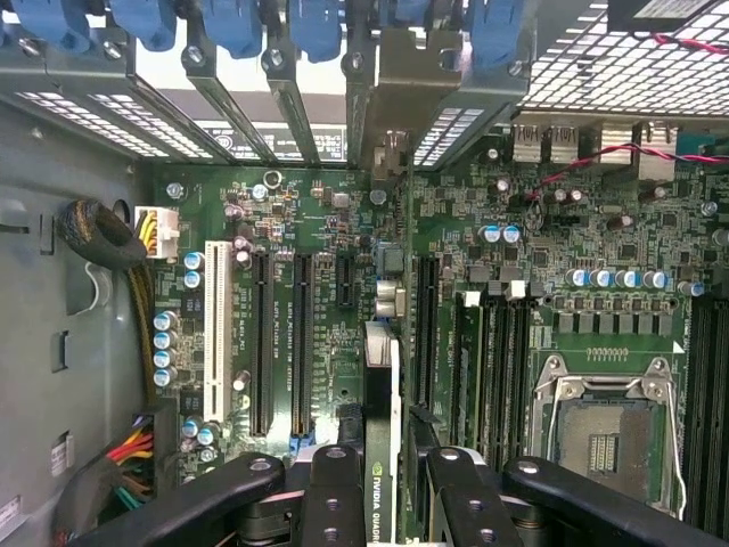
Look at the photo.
- range to the point at column 207, row 231 (centimeters): 22.2
- which nearer the point at column 238, row 255 vs the point at column 182, row 145: point at column 182, row 145
- depth reading for the point at column 66, row 316 (centimeters): 16.7
- greater camera distance (the point at column 625, row 517, the point at column 398, row 55): point at column 398, row 55
- estimated depth of the point at column 594, row 39 (centimeters): 12.6
